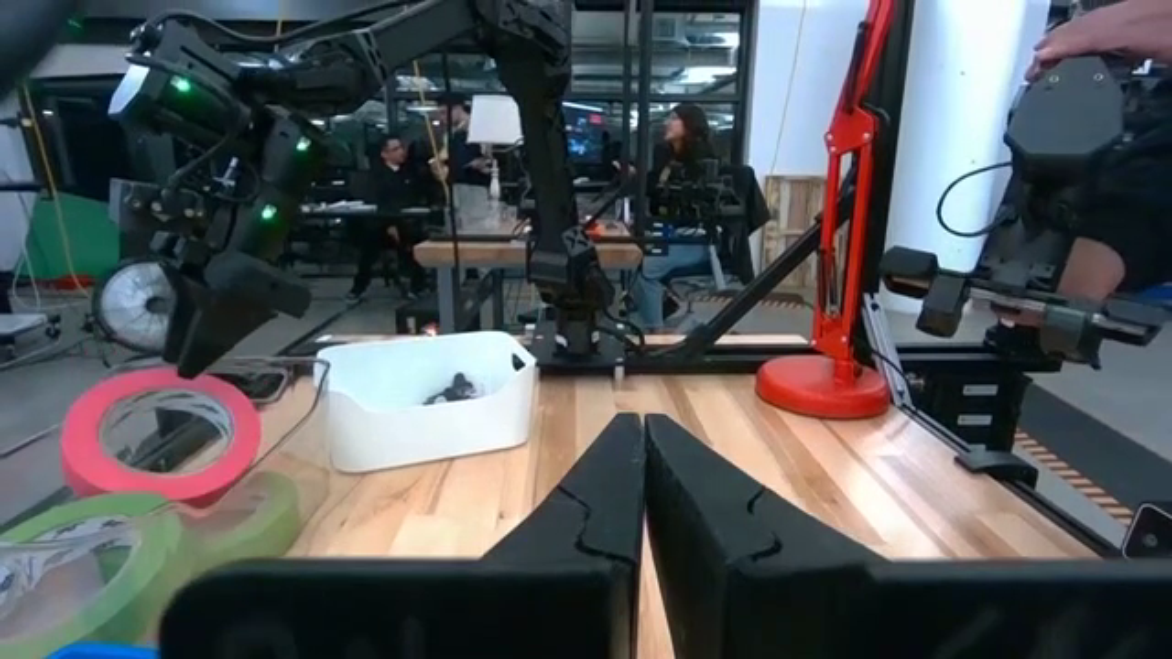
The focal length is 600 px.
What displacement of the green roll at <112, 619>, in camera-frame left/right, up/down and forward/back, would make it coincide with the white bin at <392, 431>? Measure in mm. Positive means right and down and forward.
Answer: [69, -60, 218]
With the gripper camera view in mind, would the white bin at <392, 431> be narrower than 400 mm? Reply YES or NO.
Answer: YES
